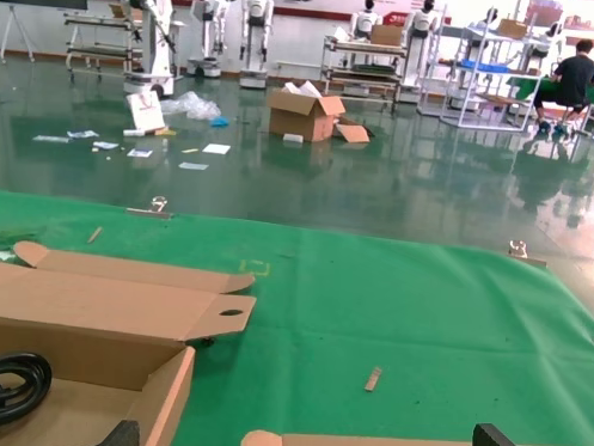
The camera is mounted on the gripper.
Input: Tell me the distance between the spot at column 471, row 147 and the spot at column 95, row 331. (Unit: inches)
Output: About 169.3 in apart.
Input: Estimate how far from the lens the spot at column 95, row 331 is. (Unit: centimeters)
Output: Looks like 37.7 cm.
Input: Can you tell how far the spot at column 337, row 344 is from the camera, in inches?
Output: It's 18.9 in away.
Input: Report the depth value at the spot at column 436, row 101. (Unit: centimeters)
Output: Around 536.6 cm.
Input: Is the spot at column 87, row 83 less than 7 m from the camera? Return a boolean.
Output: True
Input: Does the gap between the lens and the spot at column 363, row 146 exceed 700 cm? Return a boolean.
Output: False
